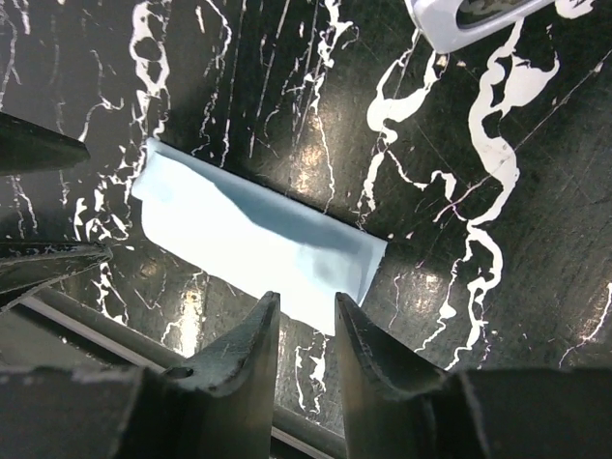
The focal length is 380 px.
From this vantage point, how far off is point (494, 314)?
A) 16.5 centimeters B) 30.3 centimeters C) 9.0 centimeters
A
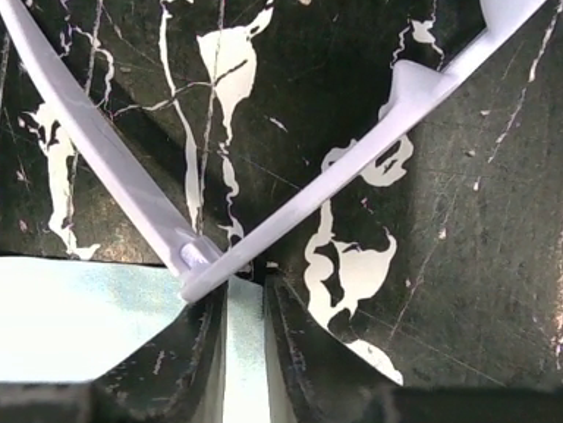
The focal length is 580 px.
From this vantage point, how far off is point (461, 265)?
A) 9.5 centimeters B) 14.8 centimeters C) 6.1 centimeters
B
